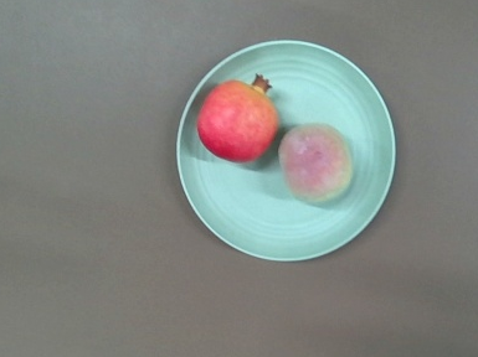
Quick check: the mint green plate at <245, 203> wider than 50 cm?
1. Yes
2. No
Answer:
2
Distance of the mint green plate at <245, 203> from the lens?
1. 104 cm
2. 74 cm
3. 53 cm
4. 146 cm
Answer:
3
